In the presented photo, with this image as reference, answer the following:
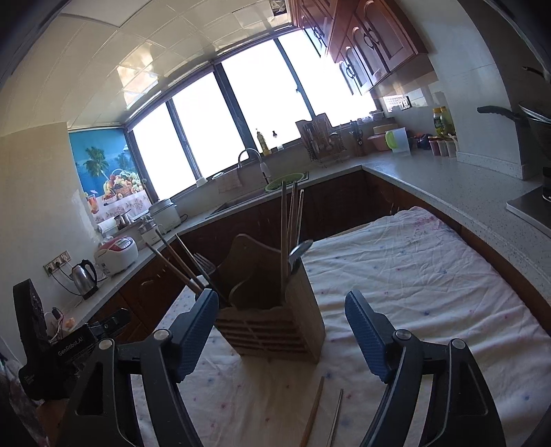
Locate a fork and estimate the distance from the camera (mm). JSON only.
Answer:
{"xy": [203, 263], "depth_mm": 318}

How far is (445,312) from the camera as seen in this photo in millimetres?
221

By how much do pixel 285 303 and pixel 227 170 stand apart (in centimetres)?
198.6

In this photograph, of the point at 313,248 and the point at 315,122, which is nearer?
the point at 313,248

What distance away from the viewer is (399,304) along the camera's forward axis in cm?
28.3

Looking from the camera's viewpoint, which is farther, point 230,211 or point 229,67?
point 229,67

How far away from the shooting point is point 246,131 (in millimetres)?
1850

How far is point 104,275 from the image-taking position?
116.5 cm

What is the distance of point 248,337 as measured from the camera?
0.275m

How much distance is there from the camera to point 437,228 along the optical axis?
401 mm

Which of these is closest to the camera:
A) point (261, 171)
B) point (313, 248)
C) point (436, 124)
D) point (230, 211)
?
point (313, 248)

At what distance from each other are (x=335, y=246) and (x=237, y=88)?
1.974m

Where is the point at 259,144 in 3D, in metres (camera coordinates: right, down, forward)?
(-0.194, -0.853, 1.844)

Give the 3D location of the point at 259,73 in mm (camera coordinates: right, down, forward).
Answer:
(-196, -1588, 1609)

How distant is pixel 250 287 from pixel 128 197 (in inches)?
89.92

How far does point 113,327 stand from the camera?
0.164 metres

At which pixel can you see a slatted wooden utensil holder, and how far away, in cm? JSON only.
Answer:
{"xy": [271, 330], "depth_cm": 24.6}

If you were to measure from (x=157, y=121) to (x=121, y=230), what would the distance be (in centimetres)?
131.9

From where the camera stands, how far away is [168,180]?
7.059 feet

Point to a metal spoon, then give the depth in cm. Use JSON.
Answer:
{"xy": [299, 252], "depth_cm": 24.0}
